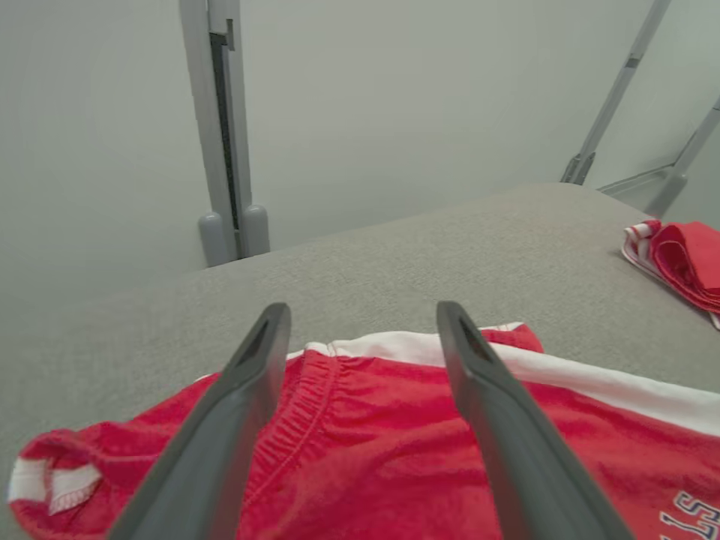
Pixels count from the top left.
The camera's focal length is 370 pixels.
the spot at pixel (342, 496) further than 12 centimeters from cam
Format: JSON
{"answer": true}
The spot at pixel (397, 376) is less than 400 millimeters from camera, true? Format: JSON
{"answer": true}
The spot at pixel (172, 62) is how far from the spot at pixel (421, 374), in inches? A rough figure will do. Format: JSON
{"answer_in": 19}
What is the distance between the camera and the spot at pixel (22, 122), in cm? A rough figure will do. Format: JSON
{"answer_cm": 42}
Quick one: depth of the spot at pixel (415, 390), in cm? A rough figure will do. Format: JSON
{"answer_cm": 20}
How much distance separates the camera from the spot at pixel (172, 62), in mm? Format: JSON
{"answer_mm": 461}
